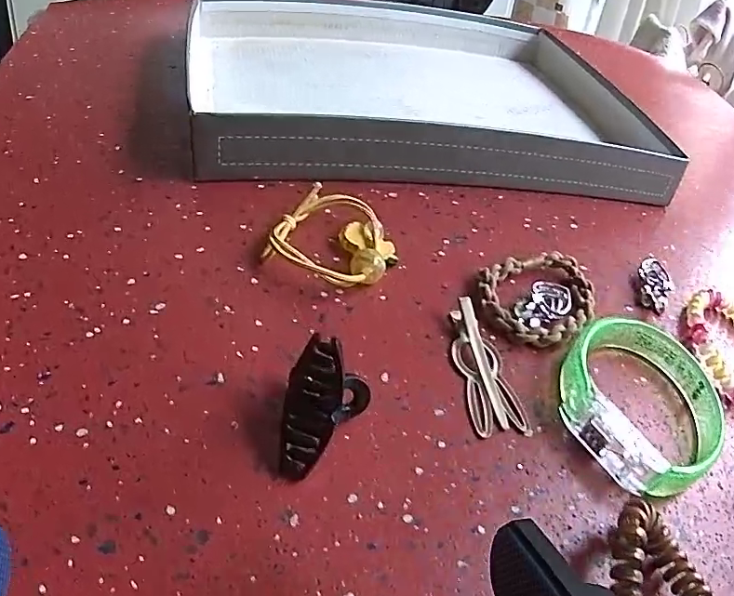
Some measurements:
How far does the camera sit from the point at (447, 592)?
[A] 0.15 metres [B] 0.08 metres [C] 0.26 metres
[A]
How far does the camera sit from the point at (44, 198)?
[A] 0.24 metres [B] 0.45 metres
[A]
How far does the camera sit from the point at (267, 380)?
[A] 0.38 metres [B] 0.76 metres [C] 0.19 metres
[C]
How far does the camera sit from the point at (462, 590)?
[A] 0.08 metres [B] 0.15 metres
[B]
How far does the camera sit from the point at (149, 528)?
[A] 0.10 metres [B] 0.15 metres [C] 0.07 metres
[B]
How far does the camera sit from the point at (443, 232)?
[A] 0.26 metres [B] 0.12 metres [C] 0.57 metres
[A]
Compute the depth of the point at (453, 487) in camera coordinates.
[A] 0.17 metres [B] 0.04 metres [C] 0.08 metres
[A]
